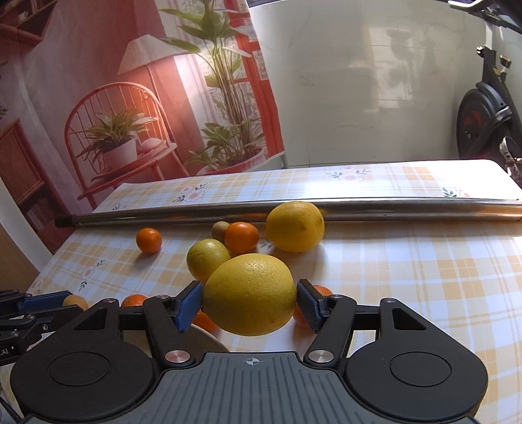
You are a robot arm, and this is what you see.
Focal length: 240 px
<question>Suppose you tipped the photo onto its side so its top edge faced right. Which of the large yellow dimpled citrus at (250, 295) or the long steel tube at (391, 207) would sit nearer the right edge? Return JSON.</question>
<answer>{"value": "the long steel tube"}</answer>
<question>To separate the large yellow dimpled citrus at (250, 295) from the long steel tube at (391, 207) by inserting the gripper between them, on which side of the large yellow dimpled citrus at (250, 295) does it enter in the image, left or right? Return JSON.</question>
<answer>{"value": "right"}</answer>
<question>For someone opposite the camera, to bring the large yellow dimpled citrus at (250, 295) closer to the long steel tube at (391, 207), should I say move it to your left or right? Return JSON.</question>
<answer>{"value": "left"}</answer>
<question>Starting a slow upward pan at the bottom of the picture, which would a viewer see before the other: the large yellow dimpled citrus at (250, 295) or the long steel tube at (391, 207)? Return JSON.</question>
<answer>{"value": "the large yellow dimpled citrus"}</answer>
